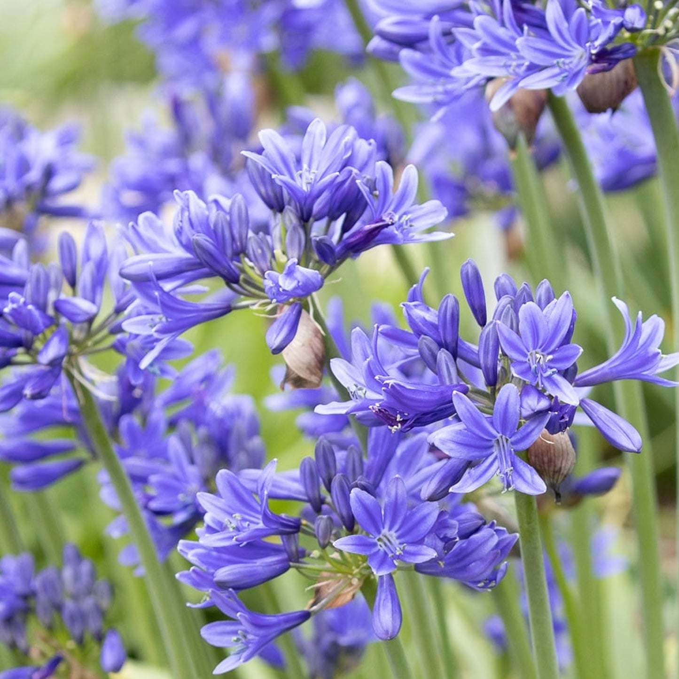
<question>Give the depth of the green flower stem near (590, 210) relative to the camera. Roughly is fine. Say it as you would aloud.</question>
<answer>thirty inches</answer>
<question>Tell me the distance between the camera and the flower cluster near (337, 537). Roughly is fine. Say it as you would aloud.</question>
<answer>twenty-six inches</answer>
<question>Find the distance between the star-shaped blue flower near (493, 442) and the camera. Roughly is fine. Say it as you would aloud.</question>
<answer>twenty-three inches</answer>
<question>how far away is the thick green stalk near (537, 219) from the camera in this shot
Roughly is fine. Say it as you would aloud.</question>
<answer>thirty-five inches</answer>
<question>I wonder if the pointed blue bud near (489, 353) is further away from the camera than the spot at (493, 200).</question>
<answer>nope</answer>
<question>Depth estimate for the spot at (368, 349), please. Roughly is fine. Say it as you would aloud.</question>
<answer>twenty-four inches</answer>
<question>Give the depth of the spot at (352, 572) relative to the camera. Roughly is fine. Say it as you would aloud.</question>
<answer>twenty-five inches</answer>
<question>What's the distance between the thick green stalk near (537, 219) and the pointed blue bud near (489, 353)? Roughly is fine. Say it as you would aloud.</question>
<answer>twelve inches</answer>
